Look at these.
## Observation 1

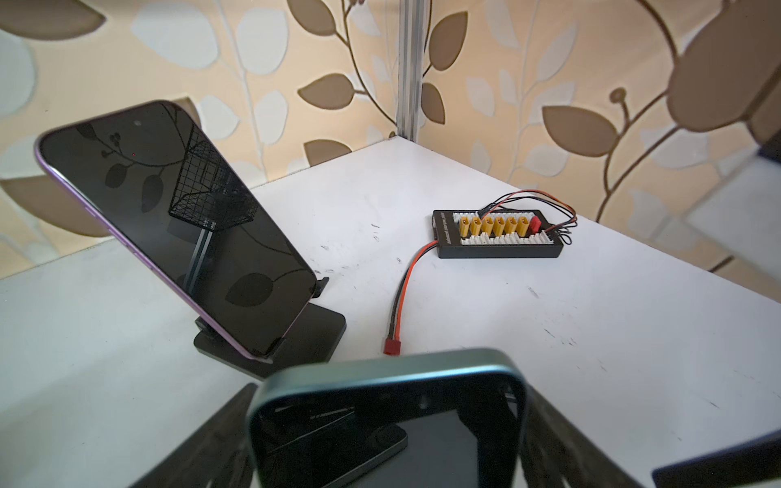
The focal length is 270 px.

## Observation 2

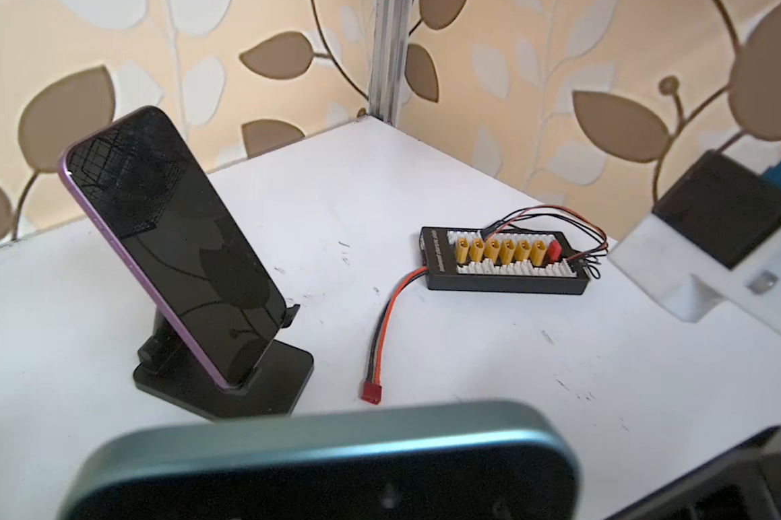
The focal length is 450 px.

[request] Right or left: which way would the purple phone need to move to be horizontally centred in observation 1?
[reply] right
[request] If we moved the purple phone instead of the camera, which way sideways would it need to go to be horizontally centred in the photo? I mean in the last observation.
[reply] right
